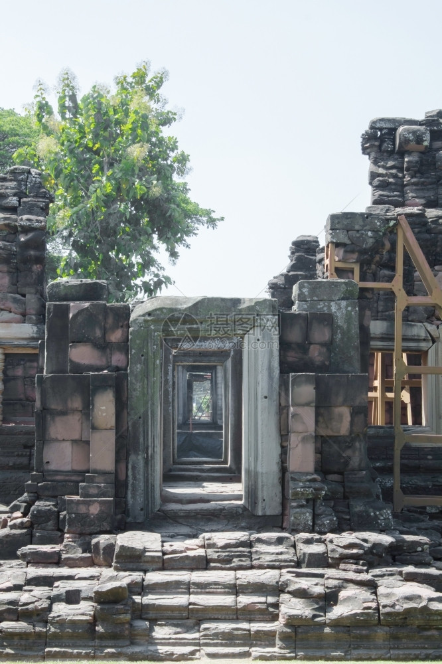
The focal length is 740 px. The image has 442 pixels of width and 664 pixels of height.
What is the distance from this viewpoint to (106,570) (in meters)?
6.63

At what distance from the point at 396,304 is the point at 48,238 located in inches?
526

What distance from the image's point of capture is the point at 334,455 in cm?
761

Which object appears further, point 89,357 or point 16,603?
point 89,357

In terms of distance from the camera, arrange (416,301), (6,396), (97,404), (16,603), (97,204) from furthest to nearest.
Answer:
(97,204), (6,396), (416,301), (97,404), (16,603)

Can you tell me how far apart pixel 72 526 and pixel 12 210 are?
6.15m

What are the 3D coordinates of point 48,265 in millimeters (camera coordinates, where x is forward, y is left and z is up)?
(20031, 4650, 1776)

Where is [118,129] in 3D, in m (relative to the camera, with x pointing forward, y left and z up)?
(16.78, 2.31, 4.57)

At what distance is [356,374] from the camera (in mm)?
7590

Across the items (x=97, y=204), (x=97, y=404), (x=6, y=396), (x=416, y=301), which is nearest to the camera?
(x=97, y=404)

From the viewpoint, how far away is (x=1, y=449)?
10.8m

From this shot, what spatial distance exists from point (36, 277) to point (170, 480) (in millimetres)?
3661

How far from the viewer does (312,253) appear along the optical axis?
14516 millimetres

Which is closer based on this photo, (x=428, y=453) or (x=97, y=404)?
(x=97, y=404)

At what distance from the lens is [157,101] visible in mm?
18578

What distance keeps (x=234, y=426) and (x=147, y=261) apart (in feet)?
21.9

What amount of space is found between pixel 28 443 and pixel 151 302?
403 cm

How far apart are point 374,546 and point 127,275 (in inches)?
447

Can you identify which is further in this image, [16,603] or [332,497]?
[332,497]

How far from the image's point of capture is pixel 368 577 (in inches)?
247

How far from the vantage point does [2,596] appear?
6.16 metres

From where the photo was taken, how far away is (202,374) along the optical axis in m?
22.7

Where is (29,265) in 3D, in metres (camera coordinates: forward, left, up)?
(11.31, 2.91, 1.01)
